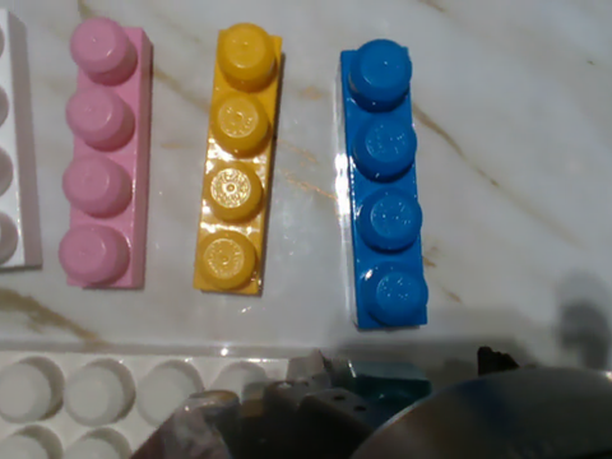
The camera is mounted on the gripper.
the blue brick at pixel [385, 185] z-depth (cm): 26
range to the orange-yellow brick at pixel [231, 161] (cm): 27
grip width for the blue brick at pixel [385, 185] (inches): 1
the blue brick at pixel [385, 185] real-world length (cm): 12
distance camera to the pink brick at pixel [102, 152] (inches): 11
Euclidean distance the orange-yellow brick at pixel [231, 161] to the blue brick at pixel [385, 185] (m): 0.07
